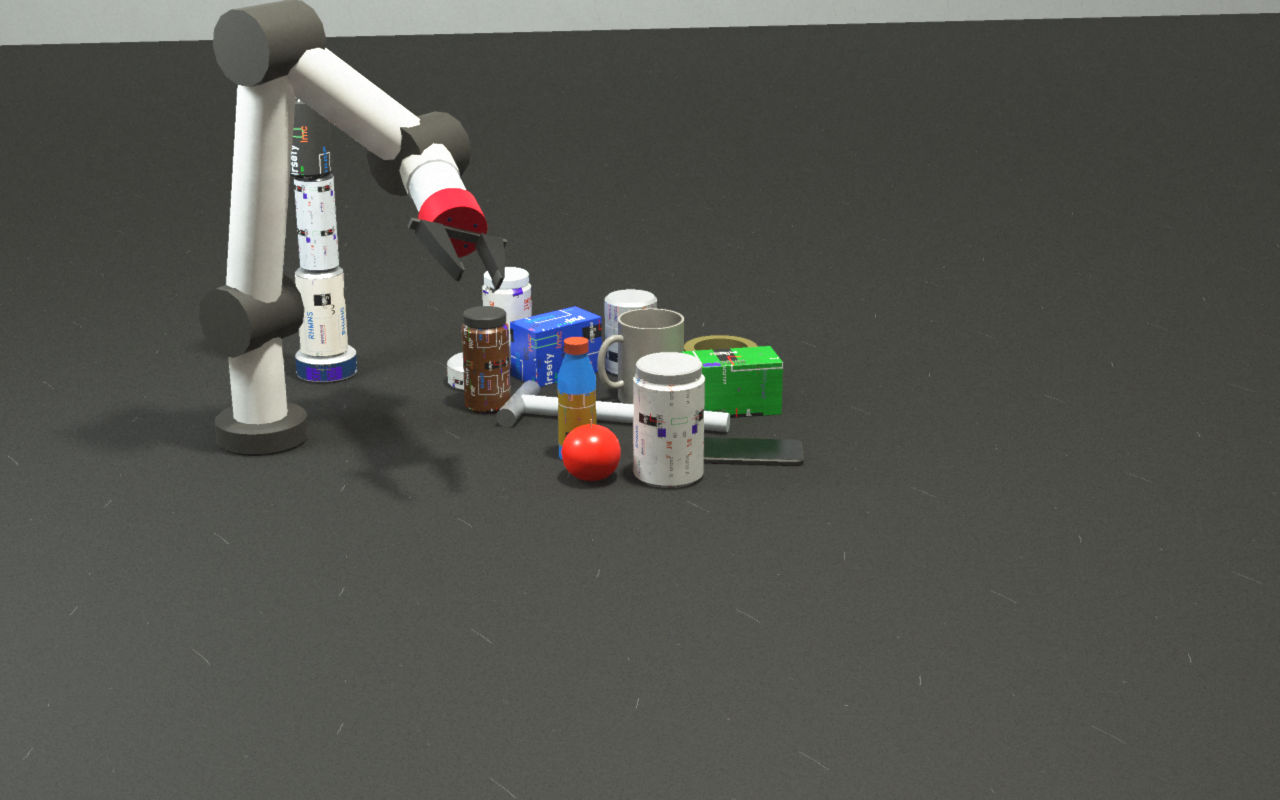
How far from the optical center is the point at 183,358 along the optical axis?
2.52 metres

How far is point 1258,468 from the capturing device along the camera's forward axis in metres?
2.13

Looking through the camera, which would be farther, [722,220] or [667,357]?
[722,220]

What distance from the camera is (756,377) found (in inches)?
89.69

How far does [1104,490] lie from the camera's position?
2069 millimetres

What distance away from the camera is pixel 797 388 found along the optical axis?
7.866ft

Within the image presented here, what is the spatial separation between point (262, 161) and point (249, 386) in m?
0.30

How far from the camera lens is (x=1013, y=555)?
190.3 centimetres

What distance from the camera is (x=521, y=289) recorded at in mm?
2428

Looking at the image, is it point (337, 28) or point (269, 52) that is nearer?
point (269, 52)

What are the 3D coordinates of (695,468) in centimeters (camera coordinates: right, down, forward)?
(6.7, 8.3, 207.7)

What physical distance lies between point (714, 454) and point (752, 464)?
50 mm

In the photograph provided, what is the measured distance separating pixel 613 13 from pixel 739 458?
138.20 inches

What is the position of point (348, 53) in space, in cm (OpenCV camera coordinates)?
(-84.8, -100.8, 500.7)

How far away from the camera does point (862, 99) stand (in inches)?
171.22

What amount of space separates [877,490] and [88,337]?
1.26m

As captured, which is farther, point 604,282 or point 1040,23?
point 1040,23
